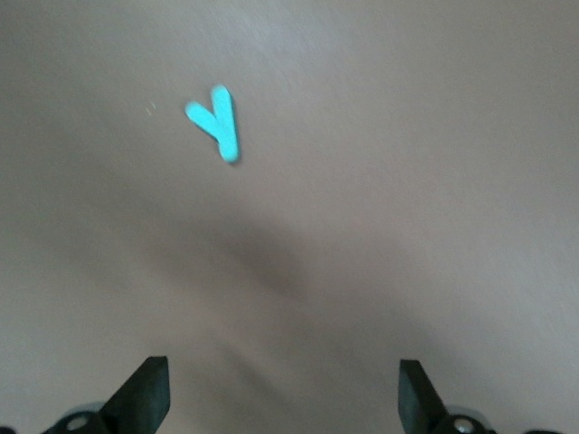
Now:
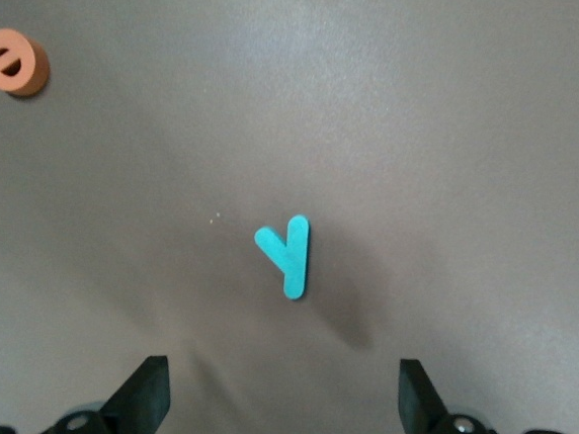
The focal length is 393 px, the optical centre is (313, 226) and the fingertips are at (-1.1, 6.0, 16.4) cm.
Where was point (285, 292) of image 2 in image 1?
[222, 156]
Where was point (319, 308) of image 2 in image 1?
[255, 167]
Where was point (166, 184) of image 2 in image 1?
[99, 85]
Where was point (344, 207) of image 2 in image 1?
[257, 73]
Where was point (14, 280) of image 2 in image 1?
out of view
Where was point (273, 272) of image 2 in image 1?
[208, 140]
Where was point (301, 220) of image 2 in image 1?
[221, 88]
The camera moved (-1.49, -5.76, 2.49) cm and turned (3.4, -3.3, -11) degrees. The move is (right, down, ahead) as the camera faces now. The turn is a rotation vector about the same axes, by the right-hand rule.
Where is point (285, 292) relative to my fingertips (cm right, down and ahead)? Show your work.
Same point in image 1: (222, 156)
Lens distortion: small
Without the rotation = (222, 156) rotated by (-3.4, 3.3, 11) degrees = (259, 167)
Parallax in y = 167 - 292 = -125 px
Pixels from centre = 167 - 226 = -59 px
Depth = (focal length × move down - pixels from centre × move ahead) / parallax = (393 × (-5.76) - (-59) × 2.49) / (-125) = (-2263.68 - (-146.91)) / (-125) = -2116.77 / (-125) = 16.9 cm
Right of the camera = (x - centre x) × depth / focal length = (285 - 313) × 16.9 / 393 = -1.2 cm
Down from the camera = (y - centre y) × depth / focal length = (292 - 226) × 16.9 / 393 = 2.8 cm
From the fingertips = (right, down, depth) - fingertips = (-1.2, 2.8, 16.9) - (-1.1, 6.0, 16.4) = (-0.1, -3.2, 0.5) cm
Would the fingertips close on that exact spot? no
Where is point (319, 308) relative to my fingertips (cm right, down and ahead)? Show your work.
Same point in image 1: (255, 167)
Lens distortion: small
Without the rotation = (255, 167) rotated by (-3.4, 3.3, 11) degrees = (288, 183)
Parallax in y = 183 - 308 = -125 px
Pixels from centre = 183 - 226 = -43 px
Depth = (focal length × move down - pixels from centre × move ahead) / parallax = (393 × (-5.76) - (-43) × 2.49) / (-125) = (-2263.68 - (-107.07)) / (-125) = -2156.61 / (-125) = 17.3 cm
Right of the camera = (x - centre x) × depth / focal length = (319 - 313) × 17.3 / 393 = 0.3 cm
Down from the camera = (y - centre y) × depth / focal length = (308 - 226) × 17.3 / 393 = 3.6 cm
From the fingertips = (right, down, depth) - fingertips = (0.3, 3.6, 17.3) - (-1.1, 6.0, 16.4) = (1.4, -2.4, 0.9) cm
Would the fingertips close on that exact spot? no
